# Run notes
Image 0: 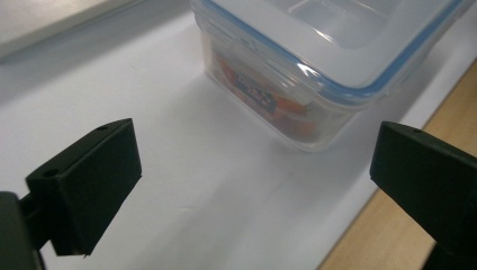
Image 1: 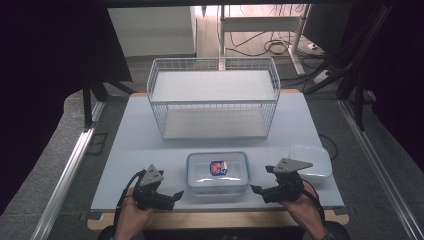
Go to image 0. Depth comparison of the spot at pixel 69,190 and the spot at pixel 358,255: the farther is the spot at pixel 358,255.
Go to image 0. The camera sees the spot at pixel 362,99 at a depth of 10.0 cm.
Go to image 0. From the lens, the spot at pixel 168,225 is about 13.6 cm away.
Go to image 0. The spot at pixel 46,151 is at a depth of 15.5 cm.
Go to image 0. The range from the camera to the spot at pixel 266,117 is 17.3 cm.
